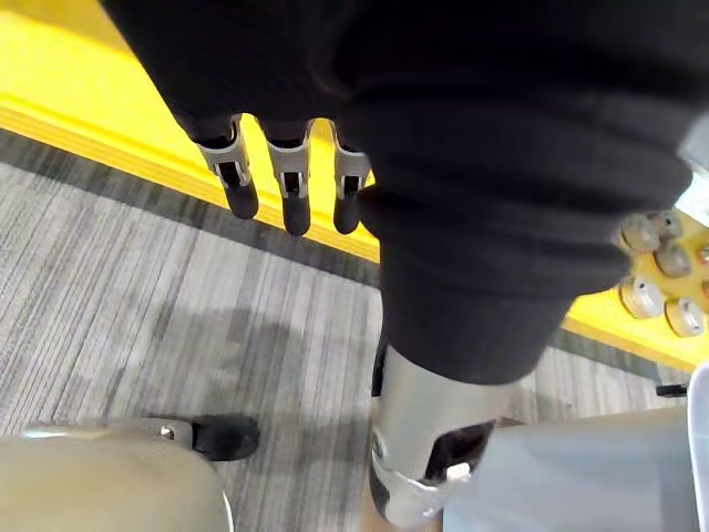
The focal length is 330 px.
Does the point at (438, 399) or the point at (99, 222) sit farther from the camera?
=> The point at (99, 222).
What's the distance from my viewpoint to the point at (94, 346)?
=> Roughly 507mm.
Estimate the true distance between the point at (438, 399) and the point at (298, 90).
=> Roughly 81mm.
Which is nearest the camera out of the point at (52, 349) and the point at (263, 272)?
=> The point at (52, 349).
What's the depth of the point at (298, 90) in this frame?
=> Roughly 71mm.
From the camera, how far is the point at (412, 372)?
=> Roughly 86mm.
